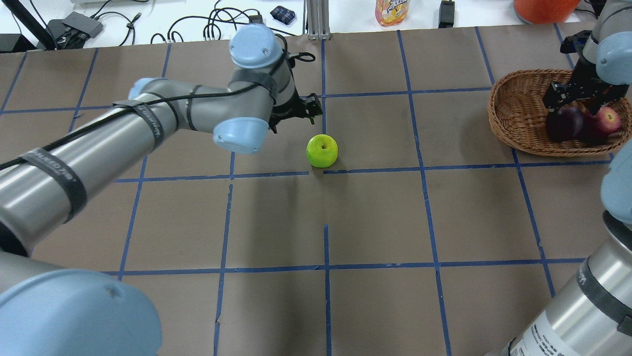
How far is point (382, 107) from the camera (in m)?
0.953
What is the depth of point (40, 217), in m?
0.320
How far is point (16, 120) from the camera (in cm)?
100.8
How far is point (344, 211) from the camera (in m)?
0.837
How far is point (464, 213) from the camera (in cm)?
82.5
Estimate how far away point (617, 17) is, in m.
0.563
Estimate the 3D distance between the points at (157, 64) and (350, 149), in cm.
66.5
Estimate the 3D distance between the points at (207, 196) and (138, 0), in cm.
92.9
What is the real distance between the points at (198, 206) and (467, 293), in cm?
65.7
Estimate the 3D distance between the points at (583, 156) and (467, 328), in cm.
49.8
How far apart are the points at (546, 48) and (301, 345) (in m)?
1.045
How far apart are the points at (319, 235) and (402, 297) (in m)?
0.229
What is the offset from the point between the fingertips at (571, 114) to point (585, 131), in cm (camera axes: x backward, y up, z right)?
-1.8, -3.9, 4.8
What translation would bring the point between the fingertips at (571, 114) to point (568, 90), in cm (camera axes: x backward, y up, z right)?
6.9, 3.9, -5.8
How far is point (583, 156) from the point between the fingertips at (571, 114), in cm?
10.5
